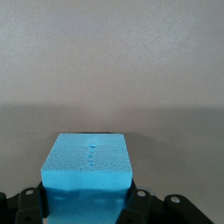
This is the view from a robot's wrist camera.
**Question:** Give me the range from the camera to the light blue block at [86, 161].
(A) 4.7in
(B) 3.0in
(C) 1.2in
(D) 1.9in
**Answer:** (A) 4.7in

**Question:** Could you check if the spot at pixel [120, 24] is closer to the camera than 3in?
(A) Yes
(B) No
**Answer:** (B) No

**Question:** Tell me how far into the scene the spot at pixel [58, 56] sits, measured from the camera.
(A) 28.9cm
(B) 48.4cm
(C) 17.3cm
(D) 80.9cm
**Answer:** (C) 17.3cm

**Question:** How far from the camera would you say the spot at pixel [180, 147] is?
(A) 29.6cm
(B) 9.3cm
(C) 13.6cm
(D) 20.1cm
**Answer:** (D) 20.1cm

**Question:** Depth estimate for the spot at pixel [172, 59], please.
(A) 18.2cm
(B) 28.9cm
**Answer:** (A) 18.2cm

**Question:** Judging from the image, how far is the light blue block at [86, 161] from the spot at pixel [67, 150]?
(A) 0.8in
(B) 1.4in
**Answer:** (A) 0.8in

